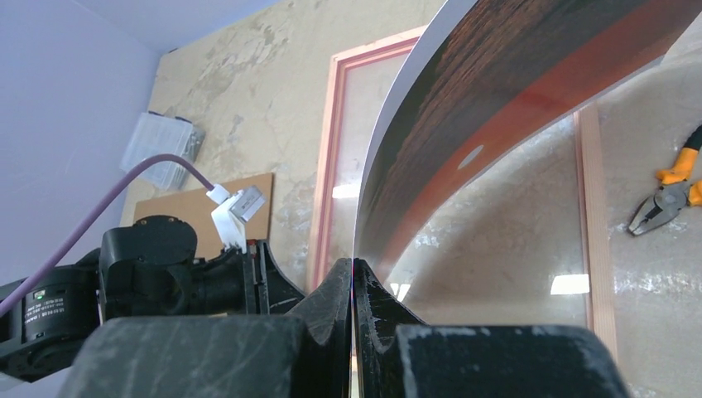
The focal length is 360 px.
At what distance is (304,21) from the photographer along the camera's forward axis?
63.8 cm

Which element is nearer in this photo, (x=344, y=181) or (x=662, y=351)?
(x=662, y=351)

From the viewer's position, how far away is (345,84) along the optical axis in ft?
1.799

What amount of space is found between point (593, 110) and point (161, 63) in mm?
942

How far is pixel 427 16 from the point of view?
49.9 centimetres

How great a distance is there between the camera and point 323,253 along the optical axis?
494 millimetres

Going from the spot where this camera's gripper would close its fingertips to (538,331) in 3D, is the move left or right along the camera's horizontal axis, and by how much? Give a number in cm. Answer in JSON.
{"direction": "right", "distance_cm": 1.9}

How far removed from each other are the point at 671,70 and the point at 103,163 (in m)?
0.981

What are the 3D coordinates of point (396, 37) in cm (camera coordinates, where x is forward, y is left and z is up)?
(51.2, -5.5, 23.7)

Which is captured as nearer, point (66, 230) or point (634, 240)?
point (634, 240)

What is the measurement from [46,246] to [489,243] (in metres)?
0.822

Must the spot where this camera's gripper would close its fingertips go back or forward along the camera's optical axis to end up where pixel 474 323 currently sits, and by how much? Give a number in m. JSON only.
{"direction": "forward", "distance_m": 0.223}

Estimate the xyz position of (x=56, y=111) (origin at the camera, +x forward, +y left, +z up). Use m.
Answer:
(0.728, 0.617, 0.189)

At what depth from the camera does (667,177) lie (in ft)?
1.010

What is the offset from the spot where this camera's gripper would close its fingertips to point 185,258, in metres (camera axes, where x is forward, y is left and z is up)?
(0.155, 0.143, -0.020)

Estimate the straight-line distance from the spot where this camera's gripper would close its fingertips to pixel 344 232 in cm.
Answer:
33.5

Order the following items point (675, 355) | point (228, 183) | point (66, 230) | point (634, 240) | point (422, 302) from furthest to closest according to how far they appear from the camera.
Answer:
point (66, 230) → point (228, 183) → point (422, 302) → point (634, 240) → point (675, 355)

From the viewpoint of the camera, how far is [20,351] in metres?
0.266

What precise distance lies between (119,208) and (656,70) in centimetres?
96.5

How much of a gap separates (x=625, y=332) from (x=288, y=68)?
590 millimetres

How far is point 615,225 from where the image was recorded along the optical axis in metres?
0.329

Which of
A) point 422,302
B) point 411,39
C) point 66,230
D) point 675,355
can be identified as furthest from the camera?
point 66,230

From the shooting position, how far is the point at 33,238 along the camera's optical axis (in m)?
0.685

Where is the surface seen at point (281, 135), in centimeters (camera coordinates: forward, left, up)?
(59.4, 12.5, 11.3)

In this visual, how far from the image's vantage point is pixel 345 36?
0.574m

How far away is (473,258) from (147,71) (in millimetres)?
909

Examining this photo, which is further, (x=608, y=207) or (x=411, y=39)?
(x=411, y=39)
